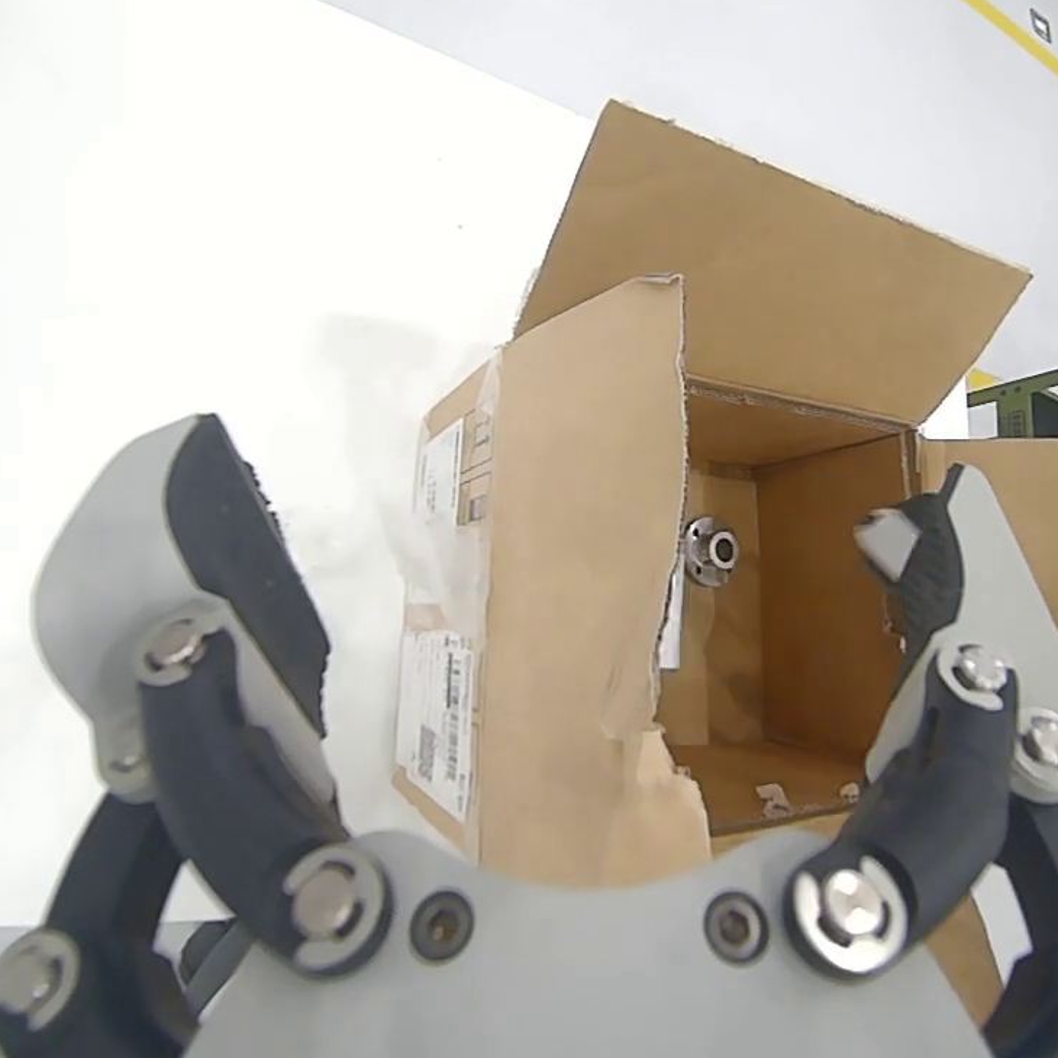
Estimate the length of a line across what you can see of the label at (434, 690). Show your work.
Real span: about 8.4 cm
Edge pixels: (433, 798), (436, 630)
Apparent span = sqrt((436 - 433)^2 + (798 - 630)^2) = 168 px
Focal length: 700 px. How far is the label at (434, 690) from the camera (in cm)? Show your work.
Distance = focal length * real span / apparent span = 700 * 8.4 / 168 = 35.0 cm
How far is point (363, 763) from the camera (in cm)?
41.8
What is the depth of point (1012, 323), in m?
1.981
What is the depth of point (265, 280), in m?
0.442
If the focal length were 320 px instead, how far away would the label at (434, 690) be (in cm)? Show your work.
Distance = focal length * real span / apparent span = 320 * 8.4 / 168 = 16.0 cm
